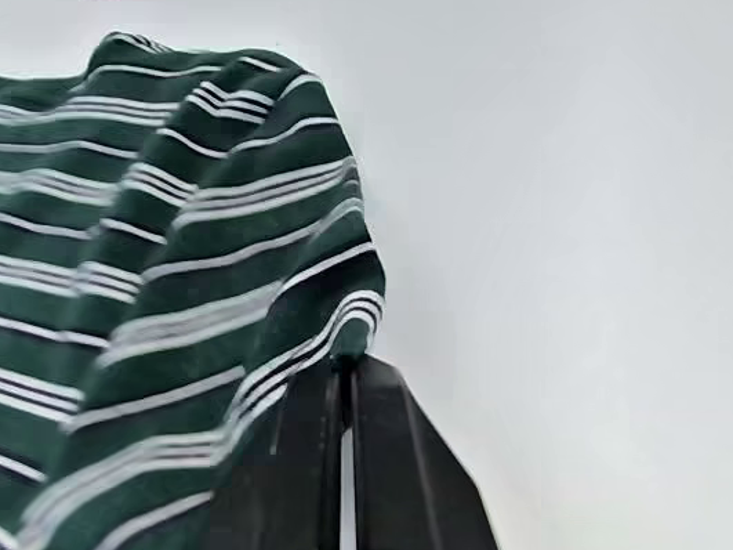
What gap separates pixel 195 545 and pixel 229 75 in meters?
0.185

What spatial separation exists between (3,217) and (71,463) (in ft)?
0.380

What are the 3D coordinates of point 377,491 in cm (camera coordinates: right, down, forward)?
(0.2, 3.1, 5.7)

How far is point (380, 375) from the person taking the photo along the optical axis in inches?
3.16

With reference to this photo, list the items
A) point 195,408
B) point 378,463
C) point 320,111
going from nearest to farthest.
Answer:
1. point 378,463
2. point 195,408
3. point 320,111

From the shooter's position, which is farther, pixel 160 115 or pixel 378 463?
pixel 160 115

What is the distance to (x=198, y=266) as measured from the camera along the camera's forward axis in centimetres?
14.9

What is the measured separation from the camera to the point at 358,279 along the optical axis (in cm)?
12.0

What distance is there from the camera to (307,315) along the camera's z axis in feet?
0.389

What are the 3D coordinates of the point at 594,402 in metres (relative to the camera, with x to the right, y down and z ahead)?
(0.069, 0.039, 0.125)

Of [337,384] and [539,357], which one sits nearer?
[337,384]

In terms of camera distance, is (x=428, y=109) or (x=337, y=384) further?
(x=428, y=109)

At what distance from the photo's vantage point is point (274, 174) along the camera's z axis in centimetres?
16.4

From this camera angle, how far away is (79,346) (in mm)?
144

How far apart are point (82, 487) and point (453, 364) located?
0.398 ft

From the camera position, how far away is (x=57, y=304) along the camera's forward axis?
0.503 ft

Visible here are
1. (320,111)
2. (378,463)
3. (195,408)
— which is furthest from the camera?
(320,111)

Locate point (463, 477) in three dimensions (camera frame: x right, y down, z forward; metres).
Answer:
(0.014, 0.030, 0.060)

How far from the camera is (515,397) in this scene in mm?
127

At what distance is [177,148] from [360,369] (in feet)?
0.459

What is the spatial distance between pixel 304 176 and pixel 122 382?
0.095 metres

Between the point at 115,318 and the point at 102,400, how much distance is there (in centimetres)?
2.9

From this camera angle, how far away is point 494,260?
153mm
